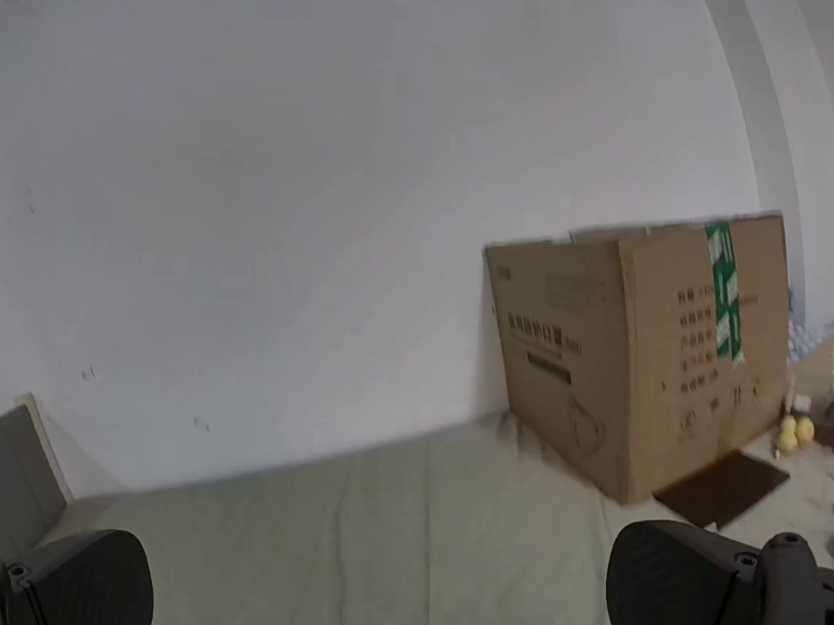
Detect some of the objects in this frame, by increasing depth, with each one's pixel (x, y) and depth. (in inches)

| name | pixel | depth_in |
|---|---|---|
| dark brown flat board | [722, 491] | 23.0 |
| large cardboard box | [645, 357] | 24.2 |

